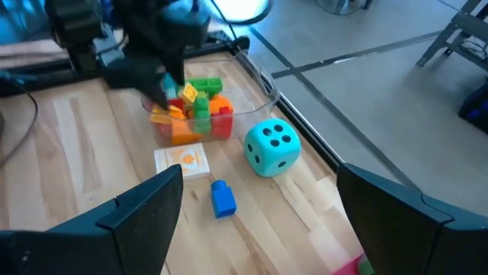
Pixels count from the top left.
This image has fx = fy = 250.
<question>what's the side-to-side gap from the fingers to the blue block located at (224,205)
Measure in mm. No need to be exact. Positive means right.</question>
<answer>-41</answer>
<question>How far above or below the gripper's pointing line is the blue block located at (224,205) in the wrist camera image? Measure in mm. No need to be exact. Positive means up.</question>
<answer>-192</answer>
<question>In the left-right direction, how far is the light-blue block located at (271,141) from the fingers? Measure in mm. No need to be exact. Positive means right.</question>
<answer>+40</answer>
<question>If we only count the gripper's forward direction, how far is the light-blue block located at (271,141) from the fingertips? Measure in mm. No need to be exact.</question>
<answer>316</answer>
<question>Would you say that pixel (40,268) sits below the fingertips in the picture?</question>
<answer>yes</answer>
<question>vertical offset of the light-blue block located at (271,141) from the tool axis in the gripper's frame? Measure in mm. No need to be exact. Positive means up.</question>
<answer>-111</answer>
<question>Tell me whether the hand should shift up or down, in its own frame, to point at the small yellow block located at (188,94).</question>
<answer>down</answer>
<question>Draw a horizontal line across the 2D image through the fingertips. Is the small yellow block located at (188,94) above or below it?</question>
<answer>above</answer>
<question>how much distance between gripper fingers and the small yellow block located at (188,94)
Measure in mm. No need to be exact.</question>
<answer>441</answer>
